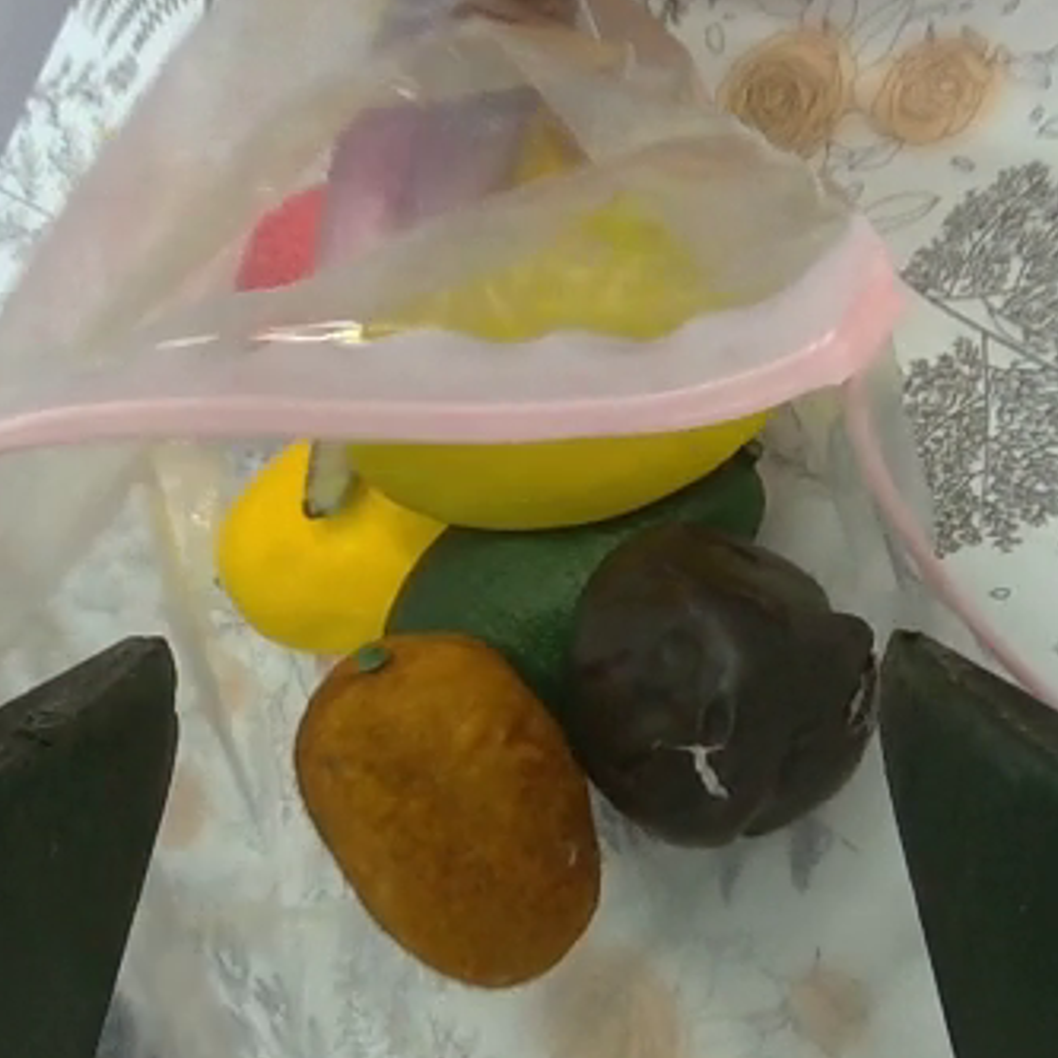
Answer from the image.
Input: If you read the photo like a line of English text, does the dark eggplant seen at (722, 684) come before or after the middle?
Output: after
Input: Sweeping a sheet leftward across the whole view, which ends up covered last: the dark eggplant or the orange-brown fruit seen at (449, 799)?
Output: the orange-brown fruit
